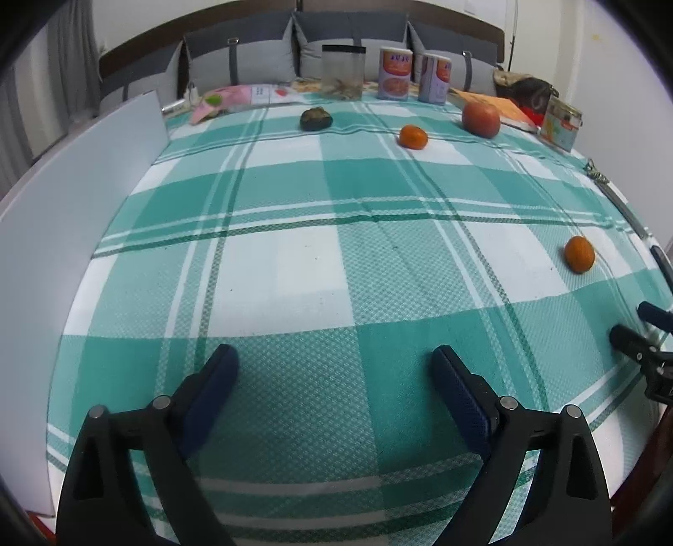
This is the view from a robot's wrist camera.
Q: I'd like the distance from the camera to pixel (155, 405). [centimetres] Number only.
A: 6.4
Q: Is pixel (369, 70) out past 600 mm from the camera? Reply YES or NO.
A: YES
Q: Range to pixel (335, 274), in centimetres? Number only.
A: 14.5
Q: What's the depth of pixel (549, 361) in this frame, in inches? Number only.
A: 4.1
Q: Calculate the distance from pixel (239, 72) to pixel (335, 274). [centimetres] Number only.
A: 126.4
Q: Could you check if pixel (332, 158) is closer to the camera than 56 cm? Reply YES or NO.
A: YES
